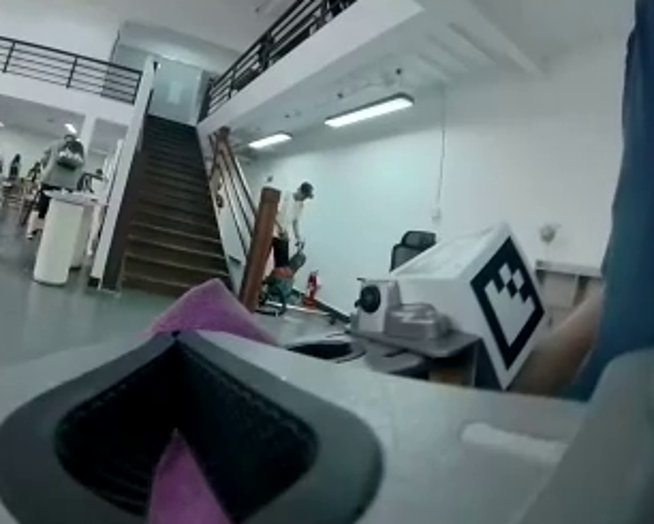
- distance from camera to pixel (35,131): 4.34 metres.
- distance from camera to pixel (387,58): 2.74 metres.
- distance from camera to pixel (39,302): 1.63 metres.
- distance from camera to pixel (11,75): 3.35 metres.
